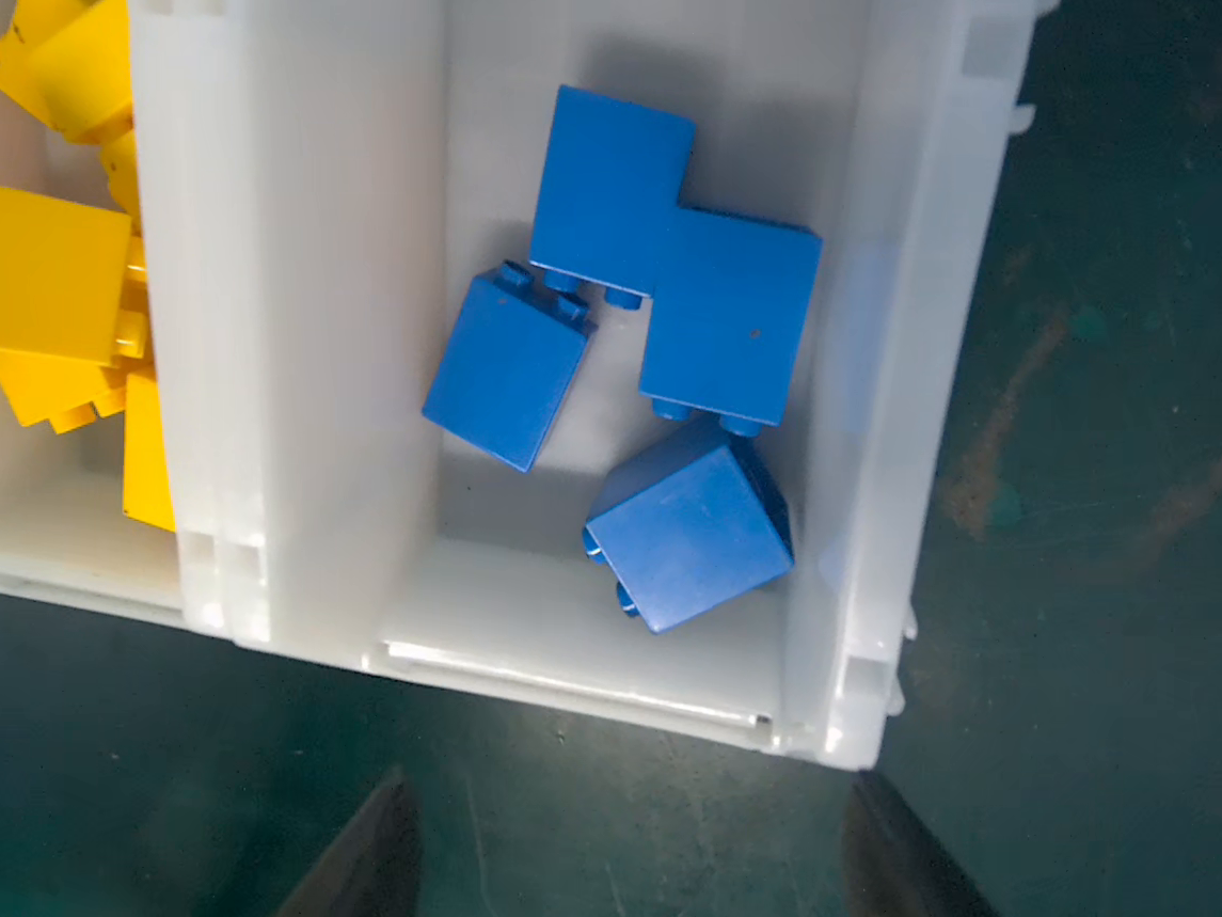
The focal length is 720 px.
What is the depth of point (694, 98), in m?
0.171
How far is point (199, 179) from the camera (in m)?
0.116
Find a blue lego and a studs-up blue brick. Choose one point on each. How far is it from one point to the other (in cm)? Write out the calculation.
Blue lego: at (621, 147), depth ≈ 16.1 cm
Studs-up blue brick: at (521, 330), depth ≈ 17.7 cm
Difference across the image ≈ 4.4 cm
Depth difference = 17.7 − 16.1 = 1.6 cm
Total distance = √(difference across the image² + depth difference²) = √(4.4² + 1.6²) = 4.7 cm
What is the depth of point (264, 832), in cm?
26.4
